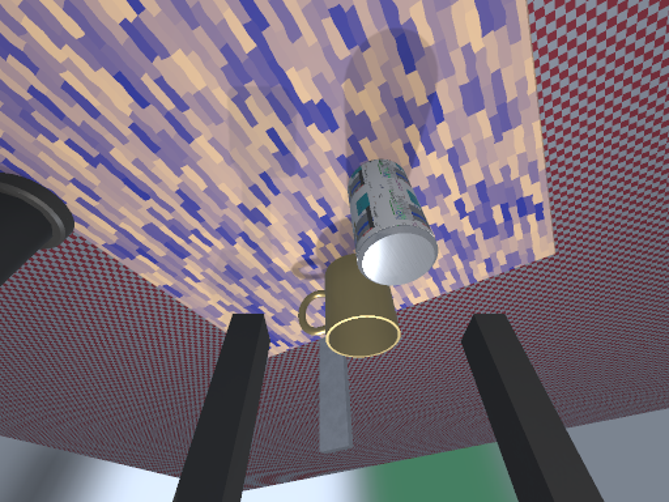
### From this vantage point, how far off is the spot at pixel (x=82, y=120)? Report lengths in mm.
Approximately 278 mm.

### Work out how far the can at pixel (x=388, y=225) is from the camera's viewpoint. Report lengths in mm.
Approximately 227 mm.

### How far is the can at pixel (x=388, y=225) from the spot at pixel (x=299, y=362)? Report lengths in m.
Approximately 2.227 m.

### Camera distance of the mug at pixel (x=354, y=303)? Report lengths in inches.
Approximately 13.3 in.

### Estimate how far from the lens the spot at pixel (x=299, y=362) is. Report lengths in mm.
Approximately 2260 mm.

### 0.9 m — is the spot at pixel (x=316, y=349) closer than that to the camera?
No.

